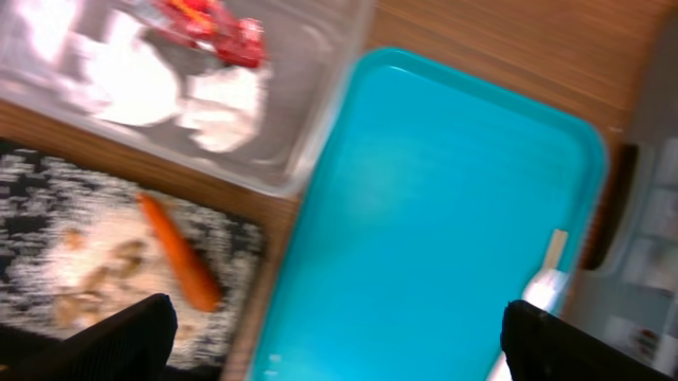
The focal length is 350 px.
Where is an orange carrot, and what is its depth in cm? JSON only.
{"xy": [198, 285], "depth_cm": 32.1}
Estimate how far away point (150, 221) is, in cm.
32.3
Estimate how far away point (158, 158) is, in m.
0.338
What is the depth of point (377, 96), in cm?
36.0
